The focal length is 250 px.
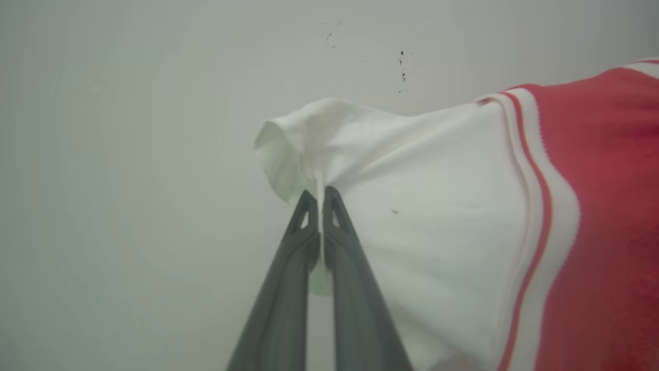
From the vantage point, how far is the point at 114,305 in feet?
1.292

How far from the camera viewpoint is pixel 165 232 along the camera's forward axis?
1.258ft

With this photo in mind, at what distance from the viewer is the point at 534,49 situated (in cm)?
34.4

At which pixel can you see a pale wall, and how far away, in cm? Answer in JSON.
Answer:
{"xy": [129, 129], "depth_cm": 36.9}

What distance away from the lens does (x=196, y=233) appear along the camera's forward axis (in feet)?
1.288

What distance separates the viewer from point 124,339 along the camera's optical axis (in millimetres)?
404

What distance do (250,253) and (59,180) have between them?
0.307 meters

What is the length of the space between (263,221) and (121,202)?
21.4 centimetres

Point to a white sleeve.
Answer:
(422, 206)

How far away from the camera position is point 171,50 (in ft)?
1.190

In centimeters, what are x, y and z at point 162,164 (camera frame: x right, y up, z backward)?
(-25.0, 1.9, -38.1)

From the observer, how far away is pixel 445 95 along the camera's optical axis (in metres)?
0.336

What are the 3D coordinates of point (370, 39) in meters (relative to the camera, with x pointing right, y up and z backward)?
(0.064, 0.200, -0.365)

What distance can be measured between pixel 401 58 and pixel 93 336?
0.671 metres

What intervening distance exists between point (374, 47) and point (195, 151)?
0.309 m

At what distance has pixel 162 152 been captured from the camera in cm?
37.9
